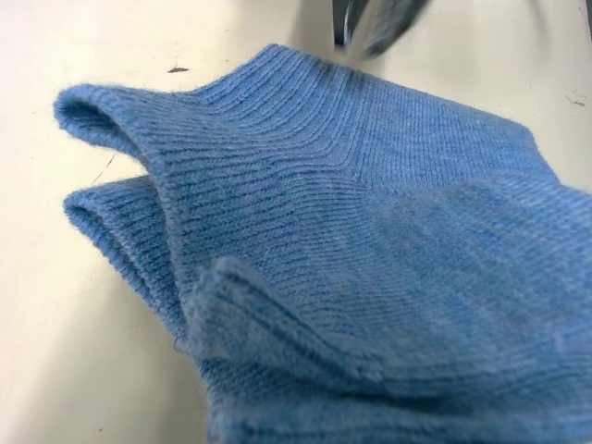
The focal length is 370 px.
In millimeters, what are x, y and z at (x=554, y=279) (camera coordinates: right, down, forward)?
(58, 13, 81)

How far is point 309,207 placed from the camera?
8.4 centimetres

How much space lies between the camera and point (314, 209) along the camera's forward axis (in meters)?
0.084

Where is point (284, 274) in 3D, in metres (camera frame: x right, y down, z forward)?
(-0.002, 0.010, 0.070)

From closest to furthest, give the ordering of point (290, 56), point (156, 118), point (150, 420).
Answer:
point (156, 118) → point (150, 420) → point (290, 56)

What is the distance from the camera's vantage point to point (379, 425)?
0.054 meters

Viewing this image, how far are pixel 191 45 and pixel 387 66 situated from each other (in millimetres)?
80

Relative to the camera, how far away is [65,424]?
0.284 ft

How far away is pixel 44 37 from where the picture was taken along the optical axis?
5.86 inches

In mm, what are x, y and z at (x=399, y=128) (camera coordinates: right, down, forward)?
(34, -31, 121)

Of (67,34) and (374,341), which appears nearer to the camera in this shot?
(374,341)

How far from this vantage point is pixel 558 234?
8.4 centimetres

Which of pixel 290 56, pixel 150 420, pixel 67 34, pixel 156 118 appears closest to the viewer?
pixel 156 118

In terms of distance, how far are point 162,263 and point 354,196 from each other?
52mm

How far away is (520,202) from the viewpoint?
0.091 meters

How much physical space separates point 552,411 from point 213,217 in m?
0.071

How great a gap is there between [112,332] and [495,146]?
127mm

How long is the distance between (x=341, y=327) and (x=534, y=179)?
0.232 ft

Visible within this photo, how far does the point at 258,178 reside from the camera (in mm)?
78

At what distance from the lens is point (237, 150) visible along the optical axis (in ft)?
0.253

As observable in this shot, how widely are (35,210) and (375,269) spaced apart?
0.104 metres

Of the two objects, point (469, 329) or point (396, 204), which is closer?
point (469, 329)

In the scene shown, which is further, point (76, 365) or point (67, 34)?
point (67, 34)
